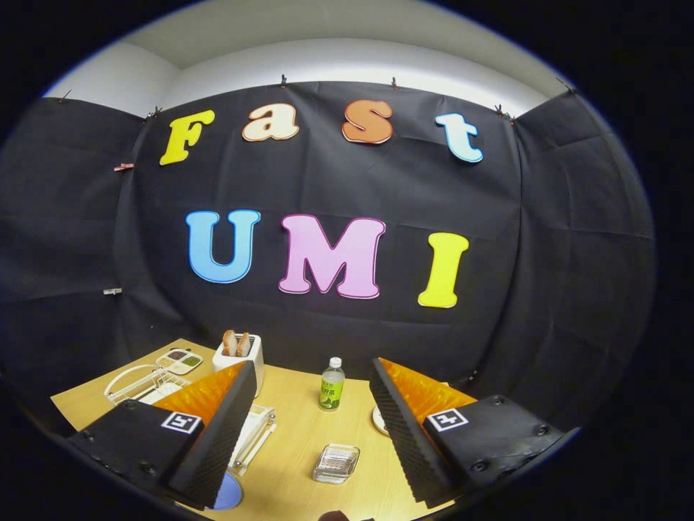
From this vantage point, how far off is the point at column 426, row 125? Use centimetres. 77.4 cm
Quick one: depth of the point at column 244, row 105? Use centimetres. 75.5 cm
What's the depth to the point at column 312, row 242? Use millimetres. 797 mm
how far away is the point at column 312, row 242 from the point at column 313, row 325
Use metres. 0.341 m
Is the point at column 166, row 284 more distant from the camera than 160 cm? no
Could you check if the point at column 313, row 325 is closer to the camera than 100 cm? yes
